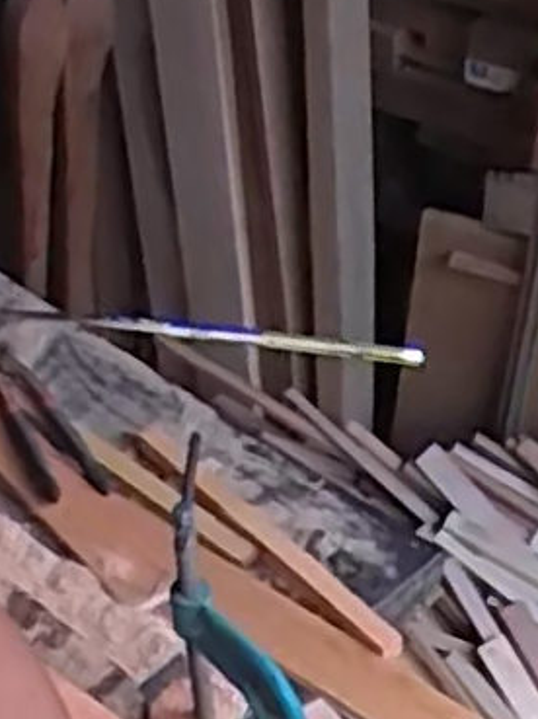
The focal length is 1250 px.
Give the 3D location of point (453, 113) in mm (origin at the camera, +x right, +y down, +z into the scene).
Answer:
(256, -337, 1763)

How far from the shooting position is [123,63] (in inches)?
66.93

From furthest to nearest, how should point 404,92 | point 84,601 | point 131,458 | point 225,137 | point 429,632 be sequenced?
point 404,92 > point 225,137 > point 429,632 > point 131,458 > point 84,601

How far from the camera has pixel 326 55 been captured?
153.6cm

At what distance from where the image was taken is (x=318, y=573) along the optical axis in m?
0.939

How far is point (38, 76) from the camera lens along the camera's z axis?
1673 millimetres

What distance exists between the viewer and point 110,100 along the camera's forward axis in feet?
5.724

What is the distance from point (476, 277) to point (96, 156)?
541 millimetres

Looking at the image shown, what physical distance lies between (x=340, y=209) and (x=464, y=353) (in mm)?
265

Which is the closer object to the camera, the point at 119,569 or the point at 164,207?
the point at 119,569

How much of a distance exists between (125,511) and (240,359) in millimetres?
708

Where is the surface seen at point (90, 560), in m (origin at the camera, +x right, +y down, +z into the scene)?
(-0.137, 0.154, 0.957)

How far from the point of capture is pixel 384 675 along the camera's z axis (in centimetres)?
86.3

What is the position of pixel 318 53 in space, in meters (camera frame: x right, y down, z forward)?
(0.061, -0.361, 1.543)

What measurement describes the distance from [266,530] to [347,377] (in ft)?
2.394

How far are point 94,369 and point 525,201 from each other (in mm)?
882

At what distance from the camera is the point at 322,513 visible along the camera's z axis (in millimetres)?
1010

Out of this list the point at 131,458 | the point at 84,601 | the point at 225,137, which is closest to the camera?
the point at 84,601

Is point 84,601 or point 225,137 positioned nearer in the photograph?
point 84,601

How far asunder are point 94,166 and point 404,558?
0.967 meters

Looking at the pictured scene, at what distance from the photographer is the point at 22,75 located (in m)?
1.675

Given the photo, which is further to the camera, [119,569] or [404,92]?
[404,92]

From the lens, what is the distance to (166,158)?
1722 mm
